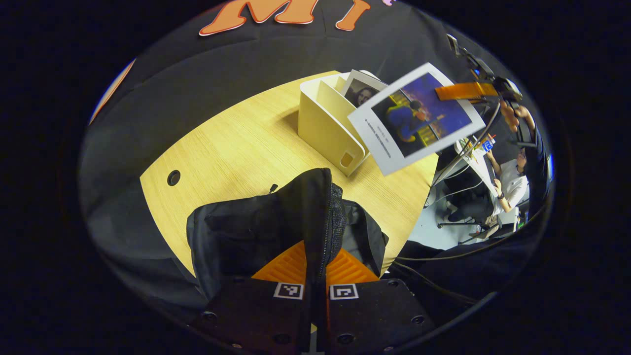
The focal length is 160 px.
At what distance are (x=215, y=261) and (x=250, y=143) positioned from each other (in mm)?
393

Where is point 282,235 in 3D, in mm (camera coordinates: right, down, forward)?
(-65, 130, 302)

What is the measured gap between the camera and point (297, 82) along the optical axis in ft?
2.07

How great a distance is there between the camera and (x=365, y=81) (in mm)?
342

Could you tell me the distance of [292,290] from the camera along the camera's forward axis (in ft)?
0.20

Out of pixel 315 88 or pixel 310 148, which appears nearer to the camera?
pixel 315 88

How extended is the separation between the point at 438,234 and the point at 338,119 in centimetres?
185.1

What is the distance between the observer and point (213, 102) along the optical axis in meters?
0.41

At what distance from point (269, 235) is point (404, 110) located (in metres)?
0.39

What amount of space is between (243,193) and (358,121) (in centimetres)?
34.4

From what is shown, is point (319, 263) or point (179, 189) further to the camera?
point (179, 189)

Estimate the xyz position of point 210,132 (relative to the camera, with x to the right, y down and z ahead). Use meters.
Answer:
(-0.371, -0.196, 0.455)

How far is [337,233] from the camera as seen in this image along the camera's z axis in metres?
0.11

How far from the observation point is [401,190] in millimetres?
477

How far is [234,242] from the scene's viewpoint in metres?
0.29

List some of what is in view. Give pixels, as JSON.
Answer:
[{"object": "book cover", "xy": [416, 118]}]

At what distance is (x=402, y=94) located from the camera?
21.5 cm
